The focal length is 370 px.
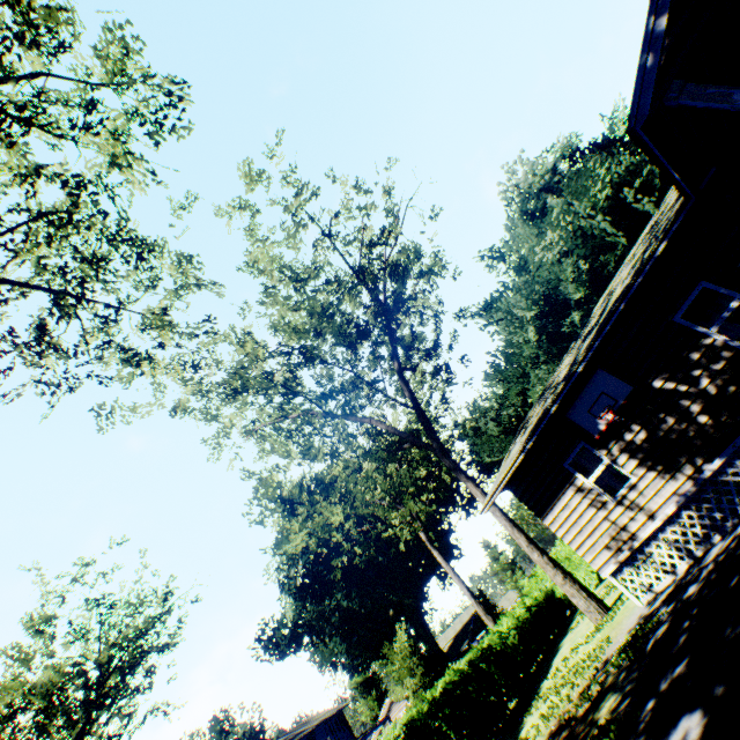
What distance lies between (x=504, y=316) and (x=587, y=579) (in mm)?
20258

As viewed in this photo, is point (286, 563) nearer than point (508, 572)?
Yes

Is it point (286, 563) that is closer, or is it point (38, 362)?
point (38, 362)

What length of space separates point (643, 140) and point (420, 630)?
52439 mm

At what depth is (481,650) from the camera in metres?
15.8

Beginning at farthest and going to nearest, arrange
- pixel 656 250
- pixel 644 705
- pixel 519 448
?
pixel 519 448, pixel 656 250, pixel 644 705

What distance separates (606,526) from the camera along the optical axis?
35.1 feet

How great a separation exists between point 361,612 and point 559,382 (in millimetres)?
37637

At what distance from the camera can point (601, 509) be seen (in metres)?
10.7

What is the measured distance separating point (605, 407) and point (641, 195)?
25493 millimetres

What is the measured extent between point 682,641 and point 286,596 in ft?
139

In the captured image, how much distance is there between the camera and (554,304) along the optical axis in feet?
97.9

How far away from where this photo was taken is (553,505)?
1179 centimetres

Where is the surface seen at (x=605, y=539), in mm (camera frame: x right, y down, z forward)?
(6831, 4918, 10742)

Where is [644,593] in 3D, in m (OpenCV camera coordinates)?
(7.58, 6.17, 10.21)

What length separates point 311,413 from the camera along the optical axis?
2134 cm

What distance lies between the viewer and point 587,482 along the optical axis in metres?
10.9

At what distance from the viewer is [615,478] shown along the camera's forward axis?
15.5 metres

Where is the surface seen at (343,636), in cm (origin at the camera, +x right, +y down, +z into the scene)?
(-278, 2845, 3950)

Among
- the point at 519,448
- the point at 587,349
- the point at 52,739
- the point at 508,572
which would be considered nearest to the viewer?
the point at 587,349

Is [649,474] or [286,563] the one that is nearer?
[649,474]

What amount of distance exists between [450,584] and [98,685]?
4340 centimetres

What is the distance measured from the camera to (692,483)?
9078 millimetres
